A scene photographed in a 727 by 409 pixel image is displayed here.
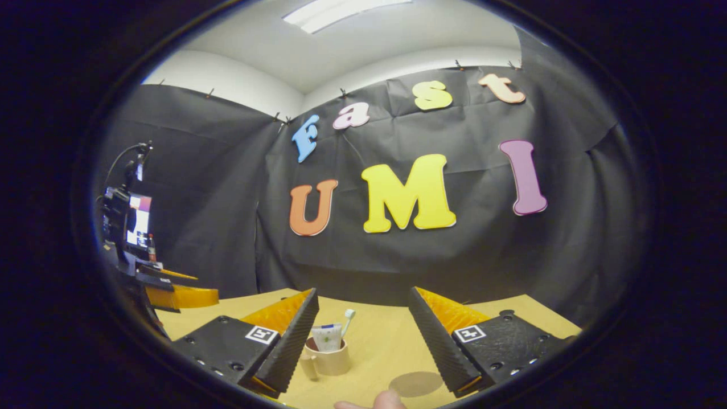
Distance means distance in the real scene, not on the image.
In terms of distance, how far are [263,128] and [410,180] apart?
1.404 meters

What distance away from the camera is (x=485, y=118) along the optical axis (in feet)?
1.986

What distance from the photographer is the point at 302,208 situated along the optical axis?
941 millimetres

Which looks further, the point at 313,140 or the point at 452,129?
the point at 313,140

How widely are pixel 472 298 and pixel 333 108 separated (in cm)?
148.5

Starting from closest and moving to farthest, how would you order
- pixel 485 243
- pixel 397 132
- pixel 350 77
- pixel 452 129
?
pixel 485 243 → pixel 452 129 → pixel 397 132 → pixel 350 77

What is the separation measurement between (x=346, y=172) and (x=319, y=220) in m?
0.293

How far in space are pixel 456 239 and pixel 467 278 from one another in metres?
0.163

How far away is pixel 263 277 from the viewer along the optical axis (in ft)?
3.059

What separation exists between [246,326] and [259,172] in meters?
1.415

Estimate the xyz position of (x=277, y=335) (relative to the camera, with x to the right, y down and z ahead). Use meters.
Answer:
(-0.045, 0.077, 0.063)

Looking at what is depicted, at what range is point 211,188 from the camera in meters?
0.850

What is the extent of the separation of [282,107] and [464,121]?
6.467ft

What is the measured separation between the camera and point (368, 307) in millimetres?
612

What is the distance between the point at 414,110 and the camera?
2.659 ft

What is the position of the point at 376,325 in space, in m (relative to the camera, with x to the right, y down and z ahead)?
(0.038, 0.427, 0.450)

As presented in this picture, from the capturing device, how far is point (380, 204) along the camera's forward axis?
2.378ft

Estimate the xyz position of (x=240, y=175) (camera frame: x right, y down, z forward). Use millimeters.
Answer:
(-871, -243, 1064)

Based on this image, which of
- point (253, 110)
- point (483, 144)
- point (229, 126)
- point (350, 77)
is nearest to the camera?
point (483, 144)

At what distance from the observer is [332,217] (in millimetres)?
824

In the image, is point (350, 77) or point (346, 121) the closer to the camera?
point (346, 121)

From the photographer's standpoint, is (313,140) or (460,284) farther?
(313,140)

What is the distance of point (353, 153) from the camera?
0.902 meters
